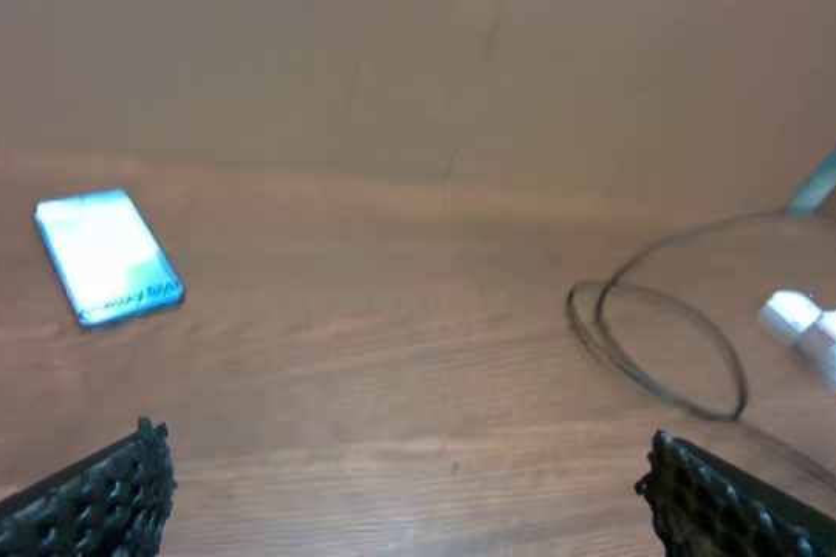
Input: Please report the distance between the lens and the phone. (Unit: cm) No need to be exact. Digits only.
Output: 39
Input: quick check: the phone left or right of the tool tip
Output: left
